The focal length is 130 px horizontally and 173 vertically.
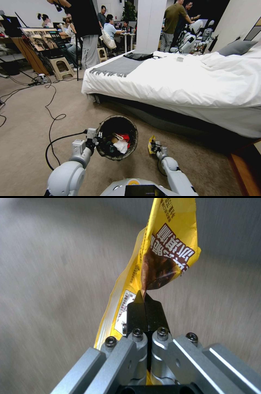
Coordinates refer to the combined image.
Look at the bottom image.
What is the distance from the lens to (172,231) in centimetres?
13.7

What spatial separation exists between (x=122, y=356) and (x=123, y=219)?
42.1 cm

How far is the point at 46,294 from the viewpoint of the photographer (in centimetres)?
37.1

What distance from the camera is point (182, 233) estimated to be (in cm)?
13.9

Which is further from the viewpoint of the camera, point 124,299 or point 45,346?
point 45,346

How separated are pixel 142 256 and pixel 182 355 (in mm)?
84

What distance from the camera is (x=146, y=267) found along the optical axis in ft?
0.453

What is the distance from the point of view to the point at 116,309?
0.163 m

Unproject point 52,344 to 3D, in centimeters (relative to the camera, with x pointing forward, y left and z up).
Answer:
(30.4, 17.8, -8.4)

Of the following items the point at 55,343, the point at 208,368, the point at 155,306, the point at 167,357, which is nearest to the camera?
the point at 208,368

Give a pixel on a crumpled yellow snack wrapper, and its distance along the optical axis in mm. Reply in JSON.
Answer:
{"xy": [163, 249], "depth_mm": 140}

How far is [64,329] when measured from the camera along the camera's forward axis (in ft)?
1.036

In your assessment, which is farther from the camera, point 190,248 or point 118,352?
point 190,248

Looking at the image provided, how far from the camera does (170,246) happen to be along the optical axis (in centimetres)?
14.1

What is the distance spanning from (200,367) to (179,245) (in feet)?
0.336

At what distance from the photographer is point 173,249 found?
0.142m

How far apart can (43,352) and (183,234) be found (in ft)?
1.092

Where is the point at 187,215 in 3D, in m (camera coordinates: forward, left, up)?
(0.135, -0.059, 0.062)
